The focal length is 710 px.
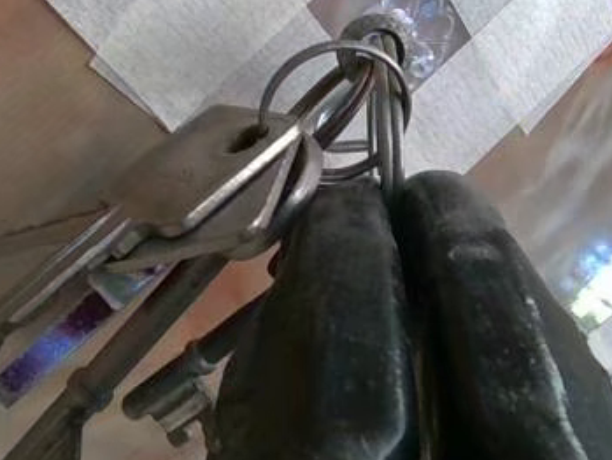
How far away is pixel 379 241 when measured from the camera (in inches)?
3.14

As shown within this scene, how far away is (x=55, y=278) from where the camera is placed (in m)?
0.106

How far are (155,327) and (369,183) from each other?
39 millimetres

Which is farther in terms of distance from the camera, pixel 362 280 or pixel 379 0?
pixel 379 0

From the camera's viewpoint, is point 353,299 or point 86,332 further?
point 86,332

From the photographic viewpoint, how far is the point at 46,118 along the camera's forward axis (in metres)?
0.113

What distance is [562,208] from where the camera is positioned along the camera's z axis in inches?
7.54

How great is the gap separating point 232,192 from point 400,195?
2.4 cm

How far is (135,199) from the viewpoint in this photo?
108mm

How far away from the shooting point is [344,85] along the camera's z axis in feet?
0.401

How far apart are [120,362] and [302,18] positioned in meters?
0.065

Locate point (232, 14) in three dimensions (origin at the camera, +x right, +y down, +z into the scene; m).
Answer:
(-0.012, -0.036, 0.116)

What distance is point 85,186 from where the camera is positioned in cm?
12.3

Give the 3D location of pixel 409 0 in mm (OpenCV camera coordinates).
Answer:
(20, -43, 130)

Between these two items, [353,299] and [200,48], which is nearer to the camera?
[353,299]

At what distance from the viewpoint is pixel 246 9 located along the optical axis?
116 mm

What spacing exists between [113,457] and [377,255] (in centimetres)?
11.8
